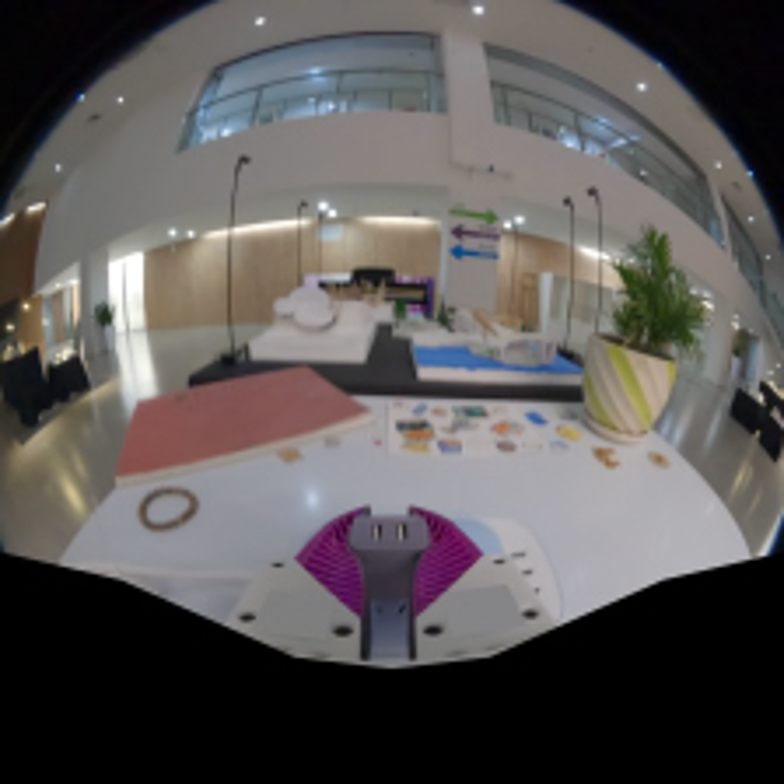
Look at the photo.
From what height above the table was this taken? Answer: 202 millimetres
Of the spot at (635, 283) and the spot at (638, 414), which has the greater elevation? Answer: The spot at (635, 283)
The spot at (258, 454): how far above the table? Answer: 0 millimetres
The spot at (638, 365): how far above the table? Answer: 138 millimetres
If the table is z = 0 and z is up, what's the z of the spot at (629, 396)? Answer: 91 millimetres
